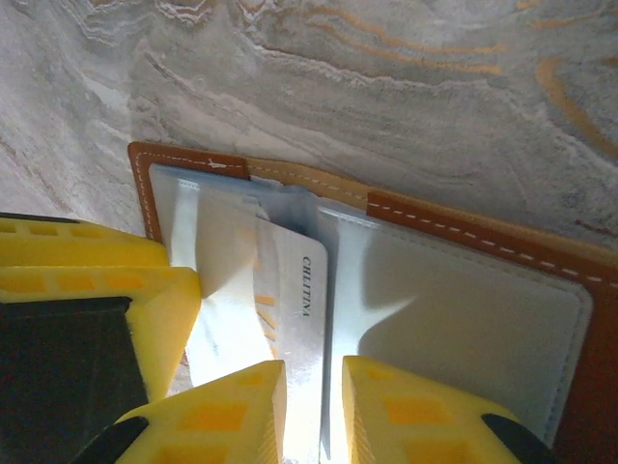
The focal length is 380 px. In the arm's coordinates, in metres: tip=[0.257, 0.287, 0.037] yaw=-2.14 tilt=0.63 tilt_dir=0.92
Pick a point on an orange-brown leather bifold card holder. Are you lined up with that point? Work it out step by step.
Orange-brown leather bifold card holder: pixel (586, 435)
Spot straight below the gripper: (331, 358)
Offset right in the picture ≈ 0.054 m
Offset up in the picture ≈ 0.006 m (measured in the arm's xy plane; from this camera angle, the point appears below the landing spot)
Picture right, in the arm's axes = (cos(yaw), sin(yaw)) = (cos(-2.14), sin(-2.14)) = (-0.539, -0.842)
Picture up, in the arm's axes = (-sin(yaw), cos(yaw)) = (0.842, -0.539)
Move = offset right × picture right + offset up × picture up = 0.054 × (-0.539, -0.842) + 0.006 × (0.842, -0.539) = (-0.024, -0.049) m
Goal = tip + move = (0.257, 0.287) + (-0.024, -0.049) = (0.233, 0.238) m
Length of the move = √((-0.024)² + (-0.049)²) = 0.055 m
Lined up (within 0.02 m)? 0.055 ≥ 0.02, so no
